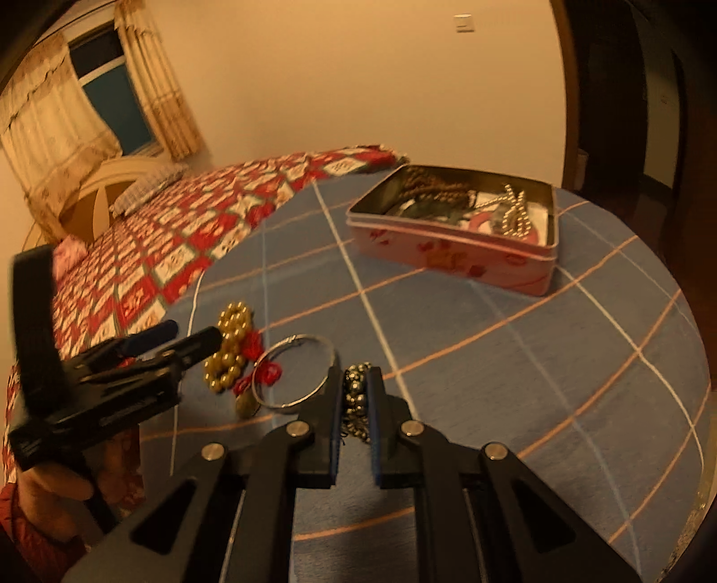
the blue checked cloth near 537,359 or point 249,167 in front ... The blue checked cloth near 537,359
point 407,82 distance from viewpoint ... 103 centimetres
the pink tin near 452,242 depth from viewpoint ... 21 centimetres
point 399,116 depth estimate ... 121 centimetres
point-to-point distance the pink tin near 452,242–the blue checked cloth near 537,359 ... 11 centimetres
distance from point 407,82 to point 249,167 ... 94 centimetres
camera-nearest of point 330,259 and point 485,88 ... Point 330,259
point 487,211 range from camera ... 28 centimetres
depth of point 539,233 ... 23 centimetres
